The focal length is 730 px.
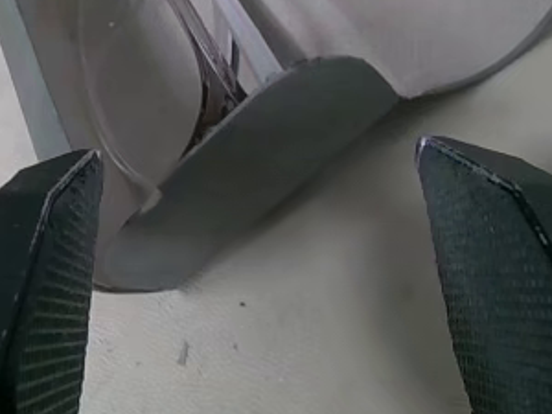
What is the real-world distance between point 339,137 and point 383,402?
4.2cm

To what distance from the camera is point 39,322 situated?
2.69 inches

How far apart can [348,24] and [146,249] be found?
5.7 cm

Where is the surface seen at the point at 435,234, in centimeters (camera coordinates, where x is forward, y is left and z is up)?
(11.1, -2.3, -0.4)

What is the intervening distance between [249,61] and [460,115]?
43 millimetres

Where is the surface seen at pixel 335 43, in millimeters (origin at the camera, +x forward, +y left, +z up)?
(140, -12, 32)

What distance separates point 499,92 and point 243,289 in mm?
55

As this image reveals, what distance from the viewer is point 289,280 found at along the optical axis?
0.424 ft

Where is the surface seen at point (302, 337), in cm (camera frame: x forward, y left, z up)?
(12.6, -0.4, -2.1)

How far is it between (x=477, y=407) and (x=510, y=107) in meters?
0.051

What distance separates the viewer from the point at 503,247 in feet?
0.271

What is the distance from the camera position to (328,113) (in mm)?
118

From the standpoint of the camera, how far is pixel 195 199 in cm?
12.0

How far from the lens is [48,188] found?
8.0cm

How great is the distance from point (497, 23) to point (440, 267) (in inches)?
1.81

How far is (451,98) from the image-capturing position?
0.417ft

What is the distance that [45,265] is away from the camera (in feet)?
0.234

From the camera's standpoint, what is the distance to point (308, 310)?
0.126 meters
